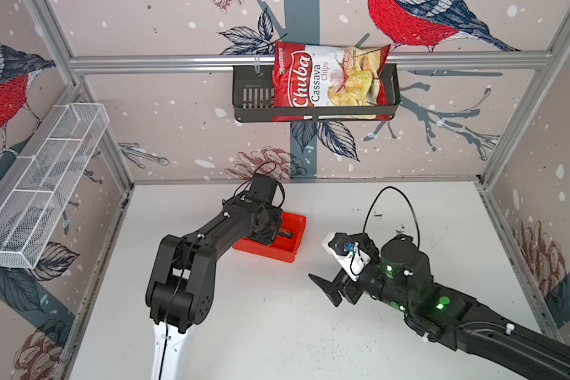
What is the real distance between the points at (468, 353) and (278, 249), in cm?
55.0
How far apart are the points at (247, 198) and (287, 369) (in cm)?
39.6
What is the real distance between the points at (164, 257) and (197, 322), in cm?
11.6
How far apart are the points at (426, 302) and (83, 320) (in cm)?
85.9
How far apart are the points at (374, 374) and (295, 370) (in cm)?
17.7
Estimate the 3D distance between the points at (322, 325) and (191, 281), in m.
0.448
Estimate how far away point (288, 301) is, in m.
0.960
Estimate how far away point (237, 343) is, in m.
0.891
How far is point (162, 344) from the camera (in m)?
0.610
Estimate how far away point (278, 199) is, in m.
0.891
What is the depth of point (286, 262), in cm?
103.6
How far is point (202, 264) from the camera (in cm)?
58.4
